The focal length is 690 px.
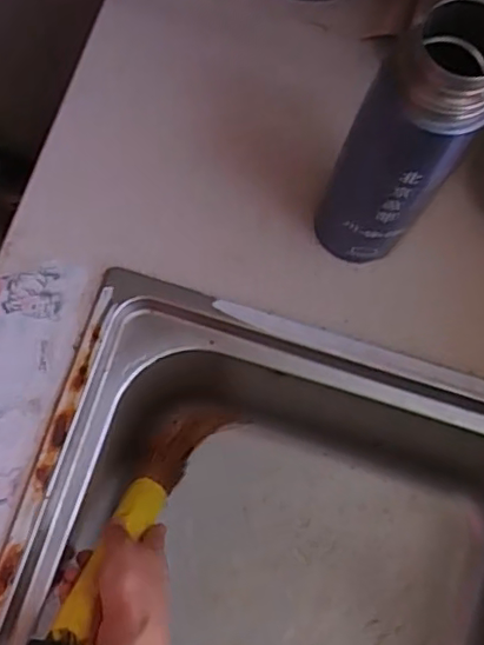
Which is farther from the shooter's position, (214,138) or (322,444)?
(322,444)

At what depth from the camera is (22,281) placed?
51.6 cm

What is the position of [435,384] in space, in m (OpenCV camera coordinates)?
(0.141, 0.046, 0.519)

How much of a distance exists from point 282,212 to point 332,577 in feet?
1.164

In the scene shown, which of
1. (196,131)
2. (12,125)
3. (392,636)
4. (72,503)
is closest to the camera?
(72,503)

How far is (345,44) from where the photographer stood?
1.992 feet

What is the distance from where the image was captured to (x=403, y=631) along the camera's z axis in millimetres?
651

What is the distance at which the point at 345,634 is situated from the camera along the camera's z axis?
0.650 metres

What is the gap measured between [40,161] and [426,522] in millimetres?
481

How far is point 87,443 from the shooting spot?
49.7 cm

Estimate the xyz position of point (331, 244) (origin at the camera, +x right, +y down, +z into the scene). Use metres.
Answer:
(0.066, -0.058, 0.528)

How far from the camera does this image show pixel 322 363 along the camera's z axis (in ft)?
1.712

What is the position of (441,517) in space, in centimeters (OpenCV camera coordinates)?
(18.9, 18.6, 66.7)

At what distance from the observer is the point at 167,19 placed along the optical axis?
1.940 ft

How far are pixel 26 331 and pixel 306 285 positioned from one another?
0.709 ft

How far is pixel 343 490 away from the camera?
0.681 m

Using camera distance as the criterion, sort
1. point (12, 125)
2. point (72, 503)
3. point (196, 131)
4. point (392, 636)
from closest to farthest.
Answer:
point (72, 503)
point (196, 131)
point (392, 636)
point (12, 125)

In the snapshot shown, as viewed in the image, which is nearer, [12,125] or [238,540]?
[238,540]

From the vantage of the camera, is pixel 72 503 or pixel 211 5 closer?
pixel 72 503

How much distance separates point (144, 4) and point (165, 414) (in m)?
0.362

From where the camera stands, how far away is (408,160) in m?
0.405

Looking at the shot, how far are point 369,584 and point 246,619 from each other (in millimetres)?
122

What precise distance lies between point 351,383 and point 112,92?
0.991 feet
